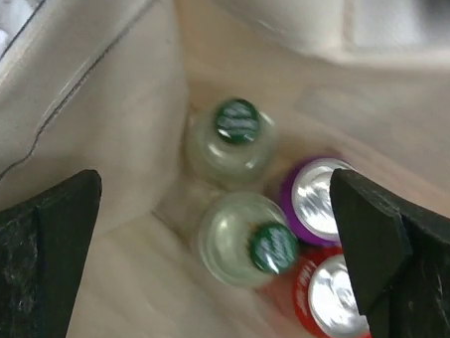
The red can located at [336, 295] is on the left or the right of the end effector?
right
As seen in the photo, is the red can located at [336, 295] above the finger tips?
no
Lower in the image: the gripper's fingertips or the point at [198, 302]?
the point at [198, 302]
